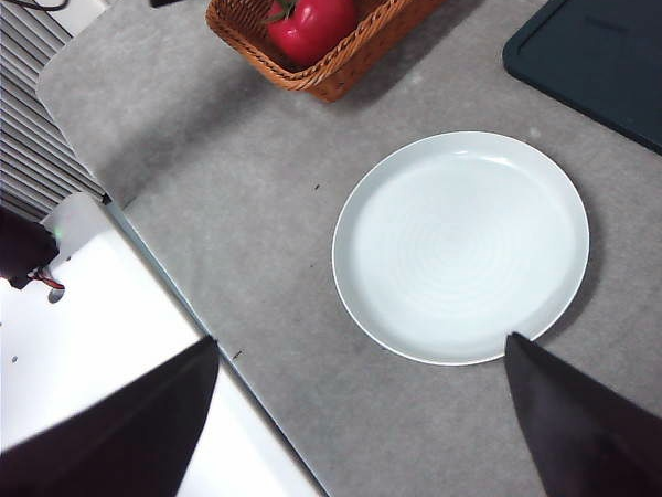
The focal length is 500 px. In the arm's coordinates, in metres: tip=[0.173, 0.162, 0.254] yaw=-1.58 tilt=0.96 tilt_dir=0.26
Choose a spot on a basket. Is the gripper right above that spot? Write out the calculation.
Basket: pixel (353, 66)
Spot straight below the gripper: (490, 458)
Error right in the image ≈ -0.076 m
Error up in the image ≈ 0.325 m
Image right, in the arm's axes = (cos(yaw), sin(yaw)) = (cos(-1.58), sin(-1.58)) = (-0.009, -1.000)
Image up, in the arm's axes = (-sin(yaw), cos(yaw)) = (1.000, -0.009)
Move = error right * image right + error up * image up = -0.076 * (-0.009, -1.000) + 0.325 * (1.000, -0.009) = (0.326, 0.073) m
Target = tip + move = (0.173, 0.162) + (0.326, 0.073) = (0.499, 0.235) m
Distance to move = sqrt(0.326^2 + 0.073^2) = 0.334 m
Lined up (within 0.02 m)? 0.334 >= 0.02, so no
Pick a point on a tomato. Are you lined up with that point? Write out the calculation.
Tomato: pixel (311, 18)
Spot straight below the gripper: (490, 458)
Error right in the image ≈ -0.103 m
Error up in the image ≈ 0.360 m
Image right, in the arm's axes = (cos(yaw), sin(yaw)) = (cos(-1.58), sin(-1.58)) = (-0.009, -1.000)
Image up, in the arm's axes = (-sin(yaw), cos(yaw)) = (1.000, -0.009)
Move = error right * image right + error up * image up = -0.103 * (-0.009, -1.000) + 0.360 * (1.000, -0.009) = (0.361, 0.100) m
Target = tip + move = (0.173, 0.162) + (0.361, 0.100) = (0.534, 0.262) m
Distance to move = sqrt(0.361^2 + 0.100^2) = 0.375 m
Lined up (within 0.02 m)? 0.375 >= 0.02, so no
